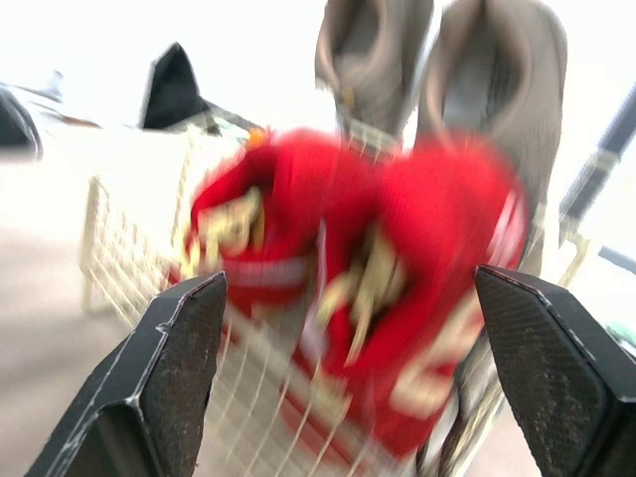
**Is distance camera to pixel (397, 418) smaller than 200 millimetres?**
yep

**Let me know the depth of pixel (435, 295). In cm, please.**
approximately 10.2 centimetres

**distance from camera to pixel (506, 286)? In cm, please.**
approximately 8.5 centimetres

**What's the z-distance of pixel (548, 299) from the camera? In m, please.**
approximately 0.073 metres

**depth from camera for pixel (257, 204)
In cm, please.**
approximately 15.9 centimetres

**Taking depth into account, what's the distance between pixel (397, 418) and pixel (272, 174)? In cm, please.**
approximately 9.9 centimetres

